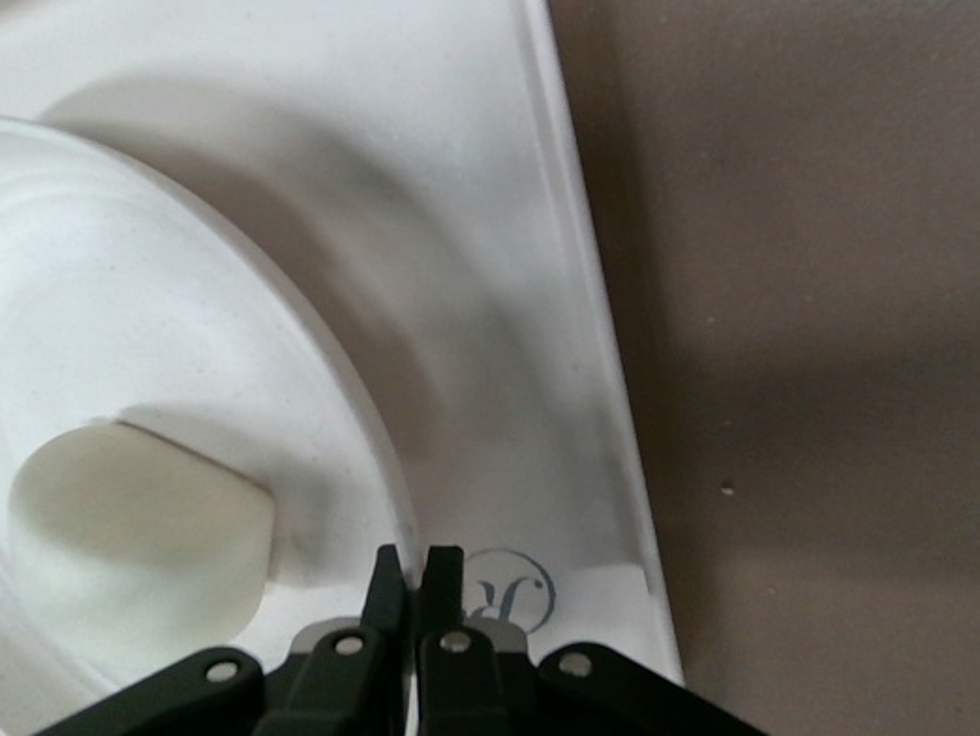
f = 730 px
Input: will need to grip the bun @ (141, 517), how wide is it
A) 4.1cm
B) 10.5cm
C) 6.5cm
Output: C
Input: For the plate @ (72, 297) and the tray @ (483, 205), which is farther from the camera?
A) the plate
B) the tray
Output: A
